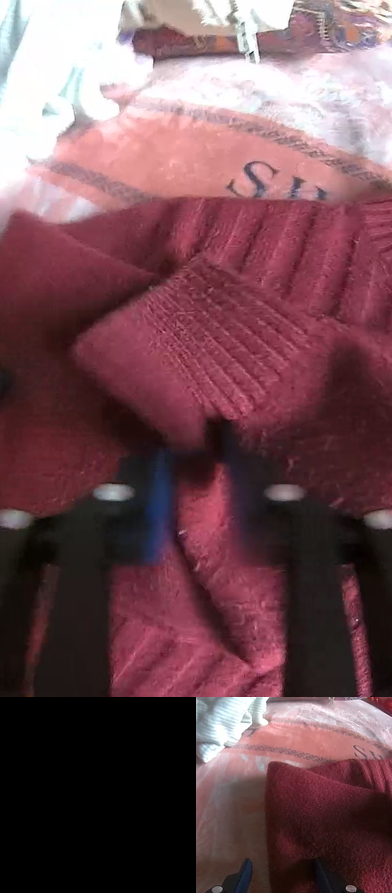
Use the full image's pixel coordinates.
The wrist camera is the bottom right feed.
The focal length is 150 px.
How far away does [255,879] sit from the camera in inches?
4.51

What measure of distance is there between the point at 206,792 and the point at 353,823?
181 millimetres

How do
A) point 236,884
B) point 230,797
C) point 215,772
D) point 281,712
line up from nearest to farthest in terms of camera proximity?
point 236,884
point 230,797
point 215,772
point 281,712

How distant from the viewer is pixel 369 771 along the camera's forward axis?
18.1cm

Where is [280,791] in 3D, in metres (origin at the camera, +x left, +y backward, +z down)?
(0.012, -0.136, -0.003)

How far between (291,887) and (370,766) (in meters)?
0.180

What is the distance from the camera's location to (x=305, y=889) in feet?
0.316

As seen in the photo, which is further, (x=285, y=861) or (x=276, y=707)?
(x=276, y=707)

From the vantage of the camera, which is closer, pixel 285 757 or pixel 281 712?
pixel 285 757

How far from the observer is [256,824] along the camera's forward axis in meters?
0.149

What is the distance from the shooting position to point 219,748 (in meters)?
0.214

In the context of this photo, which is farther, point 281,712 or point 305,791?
point 281,712

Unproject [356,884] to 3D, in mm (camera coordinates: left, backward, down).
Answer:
(-53, -96, 69)

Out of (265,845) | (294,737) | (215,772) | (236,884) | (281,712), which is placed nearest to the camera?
(236,884)

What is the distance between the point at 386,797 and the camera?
0.138m

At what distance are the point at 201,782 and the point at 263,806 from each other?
0.109 metres

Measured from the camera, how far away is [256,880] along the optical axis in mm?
114

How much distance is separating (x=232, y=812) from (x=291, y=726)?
0.202 meters

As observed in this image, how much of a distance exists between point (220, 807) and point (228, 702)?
0.491 ft

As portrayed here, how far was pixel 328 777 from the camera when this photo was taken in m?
0.176

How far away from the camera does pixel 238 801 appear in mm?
167

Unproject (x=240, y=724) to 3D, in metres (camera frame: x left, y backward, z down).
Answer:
(0.086, -0.224, -0.124)

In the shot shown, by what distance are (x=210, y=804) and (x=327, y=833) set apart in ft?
0.463
